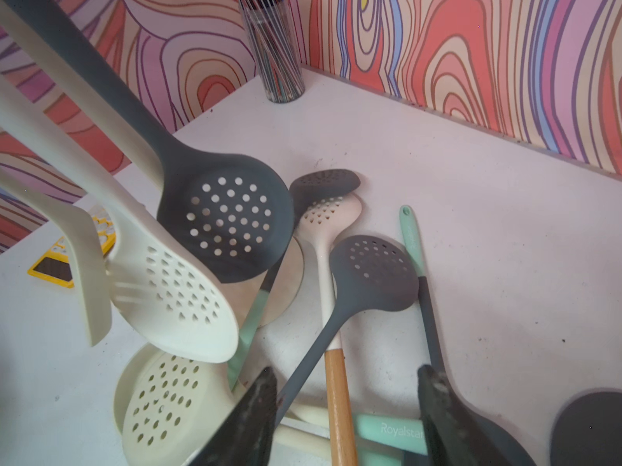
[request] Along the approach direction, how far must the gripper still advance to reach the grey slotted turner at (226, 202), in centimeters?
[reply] 14.5 centimeters in the pointing direction.
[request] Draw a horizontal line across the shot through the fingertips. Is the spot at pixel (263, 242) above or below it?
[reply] In the shot, the spot at pixel (263, 242) is above the fingertips.
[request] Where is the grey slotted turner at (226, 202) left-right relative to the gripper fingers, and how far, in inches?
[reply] Just about 4.0 inches left.
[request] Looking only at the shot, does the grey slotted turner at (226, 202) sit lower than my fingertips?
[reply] No.
